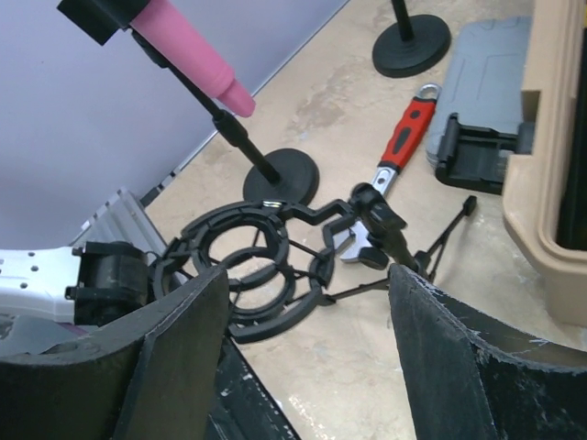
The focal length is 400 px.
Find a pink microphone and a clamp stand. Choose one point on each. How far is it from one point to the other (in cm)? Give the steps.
Pink microphone: at (160, 23), depth ~ 28.9 cm
Clamp stand: at (414, 43), depth ~ 54.4 cm
Offset in the image plane ~ 27.3 cm
Depth offset = 54.4 - 28.9 = 25.5 cm
Straight-line distance = sqrt(offset in the image plane**2 + depth offset**2) = sqrt(27.3**2 + 25.5**2) = 37.4 cm
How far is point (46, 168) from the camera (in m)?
0.609
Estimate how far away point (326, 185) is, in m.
0.515
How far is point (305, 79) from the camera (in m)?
0.638
